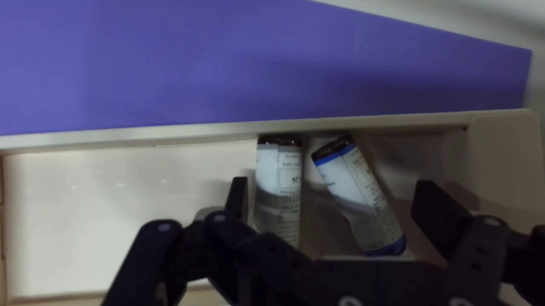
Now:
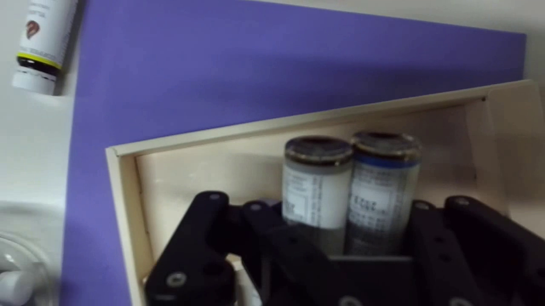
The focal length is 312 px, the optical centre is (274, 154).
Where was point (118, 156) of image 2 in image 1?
out of view
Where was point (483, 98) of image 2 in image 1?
[465, 127]
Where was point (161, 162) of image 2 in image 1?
[36, 167]
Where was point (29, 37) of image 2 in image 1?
out of view
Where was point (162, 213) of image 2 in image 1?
[29, 231]
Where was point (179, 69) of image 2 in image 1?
[75, 48]
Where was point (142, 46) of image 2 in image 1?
[30, 14]
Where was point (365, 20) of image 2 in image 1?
[325, 11]
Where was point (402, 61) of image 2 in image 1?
[368, 68]
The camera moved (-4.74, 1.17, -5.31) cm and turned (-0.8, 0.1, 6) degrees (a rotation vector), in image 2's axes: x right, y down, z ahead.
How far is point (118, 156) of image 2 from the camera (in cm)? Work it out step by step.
Same point in image 1: out of view, so can't triangulate
Estimated depth ≈ 19.9 cm
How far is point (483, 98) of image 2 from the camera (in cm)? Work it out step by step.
Same point in image 1: (465, 127)
Lens distortion: small
With the camera's turn undone = (465, 127) rotated by (0.8, -0.1, -6) degrees = (460, 103)
Parallax in x = 460 − 483 = -23 px
Pixels from centre = 460 − 274 = 186 px
Depth = (focal length × move right − pixels from centre × move ahead) ÷ parallax = (312 × (-4.74) − 186 × (-5.31)) ÷ (-23) = (-1478.88 − (-987.66)) ÷ (-23) = -491.22 ÷ (-23) = 21.4 cm
